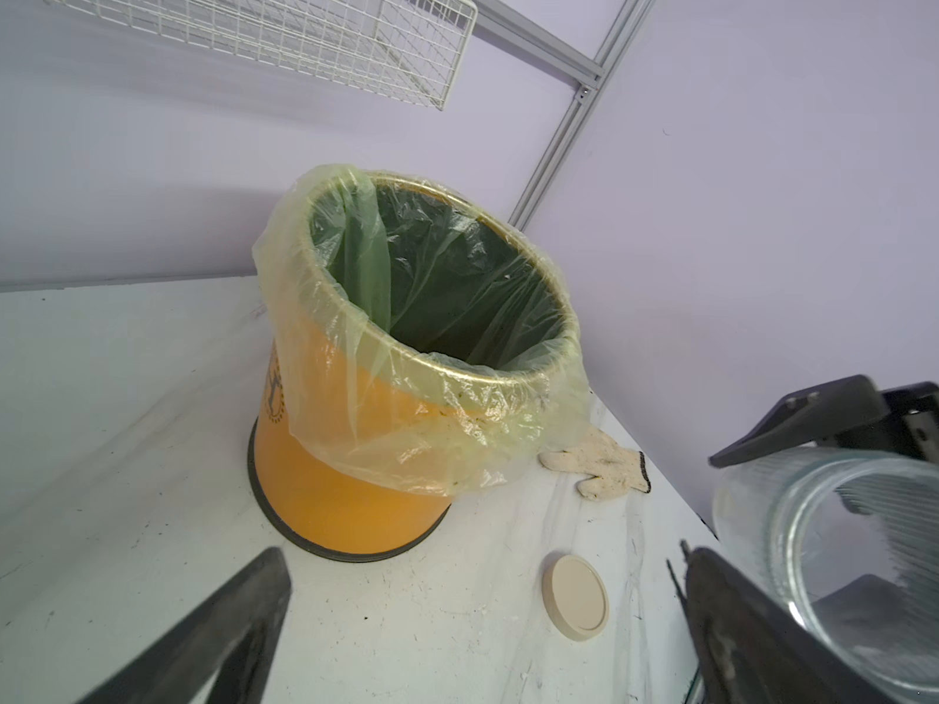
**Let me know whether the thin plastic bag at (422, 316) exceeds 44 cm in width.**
no

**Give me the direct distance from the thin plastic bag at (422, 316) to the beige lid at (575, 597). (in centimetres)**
Somewhere around 35.2 cm.

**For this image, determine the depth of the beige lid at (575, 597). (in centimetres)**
It's 45.7 cm away.

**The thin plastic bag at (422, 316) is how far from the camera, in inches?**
Depth: 18.1 in.

